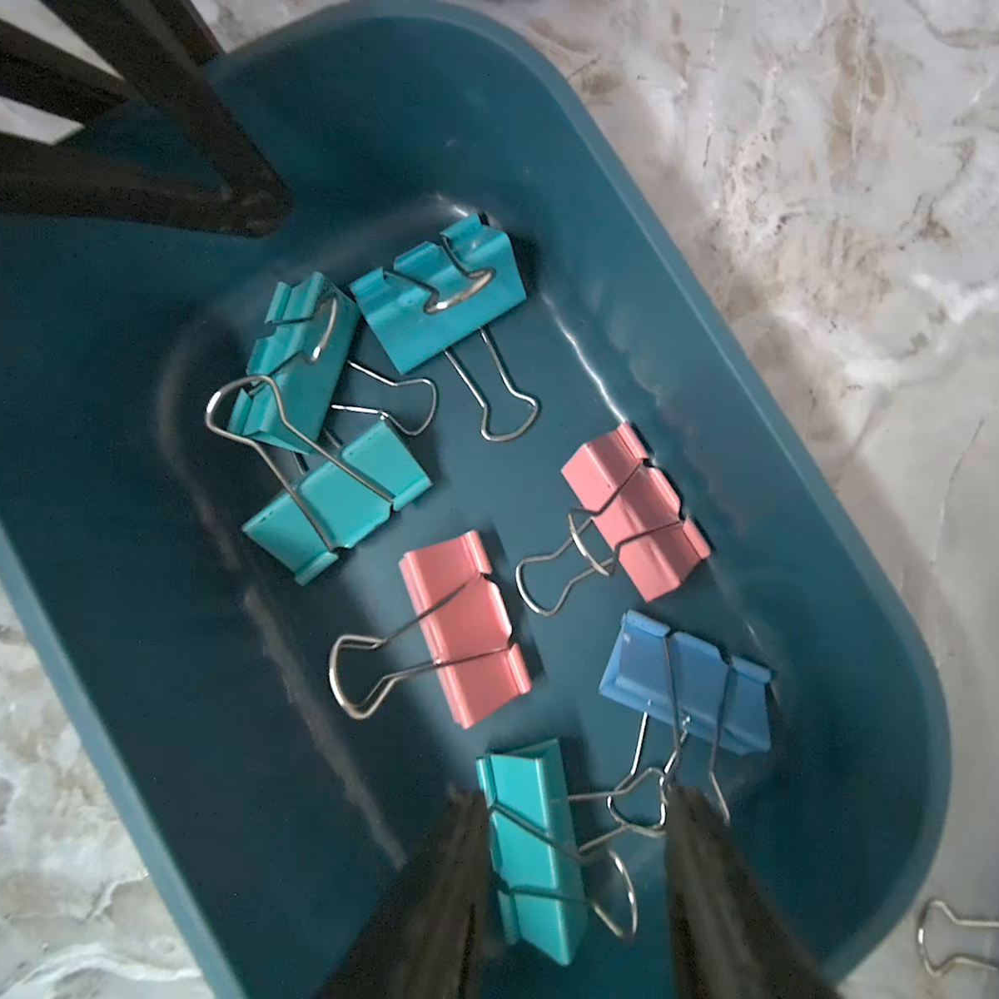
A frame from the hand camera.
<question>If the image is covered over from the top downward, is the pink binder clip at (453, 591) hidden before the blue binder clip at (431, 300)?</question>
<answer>no</answer>
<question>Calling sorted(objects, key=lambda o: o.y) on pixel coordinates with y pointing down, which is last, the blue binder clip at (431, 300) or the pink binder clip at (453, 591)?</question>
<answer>the pink binder clip</answer>
